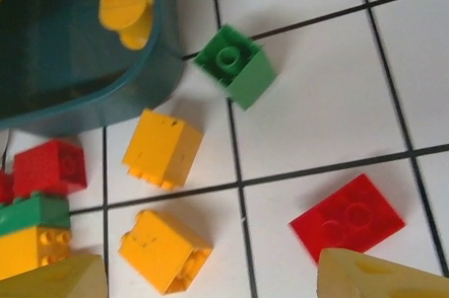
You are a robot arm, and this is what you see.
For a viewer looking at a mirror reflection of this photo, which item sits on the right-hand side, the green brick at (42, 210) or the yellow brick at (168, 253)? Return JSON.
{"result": "the green brick"}
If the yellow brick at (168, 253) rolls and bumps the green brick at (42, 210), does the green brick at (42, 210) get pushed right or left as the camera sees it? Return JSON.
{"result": "left"}
